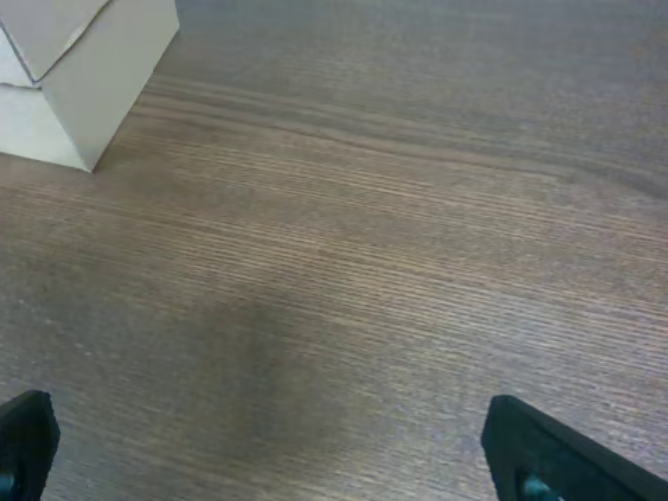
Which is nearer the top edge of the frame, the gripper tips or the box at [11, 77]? the box at [11, 77]
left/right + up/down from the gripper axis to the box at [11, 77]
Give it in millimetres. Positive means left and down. [+114, -58]
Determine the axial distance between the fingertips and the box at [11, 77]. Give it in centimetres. 13.6
